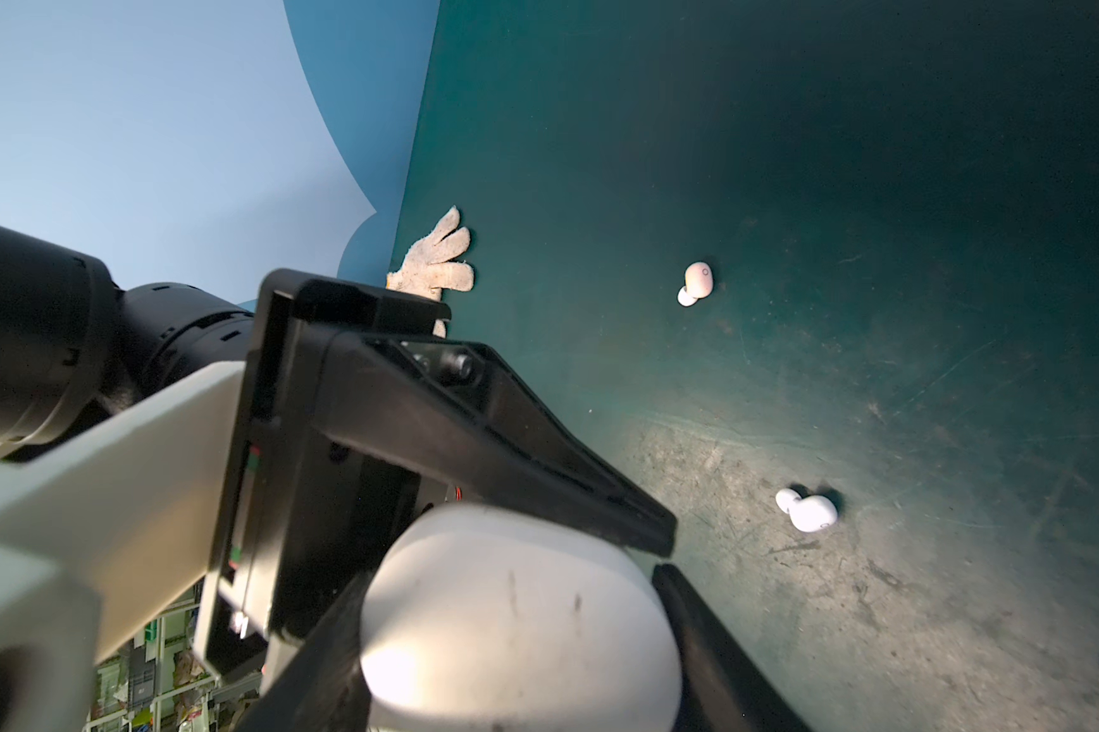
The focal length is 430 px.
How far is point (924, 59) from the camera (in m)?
0.20
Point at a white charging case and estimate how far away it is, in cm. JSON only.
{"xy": [521, 631], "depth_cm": 6.9}
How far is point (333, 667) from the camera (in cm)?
6.6
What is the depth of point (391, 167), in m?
0.64
